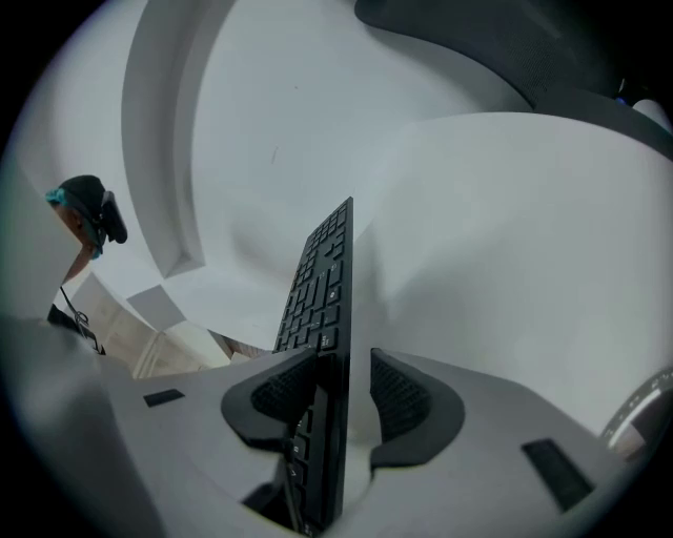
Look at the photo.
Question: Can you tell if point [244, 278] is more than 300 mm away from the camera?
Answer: yes

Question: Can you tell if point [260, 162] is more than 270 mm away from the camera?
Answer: yes

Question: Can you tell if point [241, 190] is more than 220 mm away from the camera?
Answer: yes

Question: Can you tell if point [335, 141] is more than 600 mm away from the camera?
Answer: no

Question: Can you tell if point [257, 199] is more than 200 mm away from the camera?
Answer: yes

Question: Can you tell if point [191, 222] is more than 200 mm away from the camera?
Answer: yes

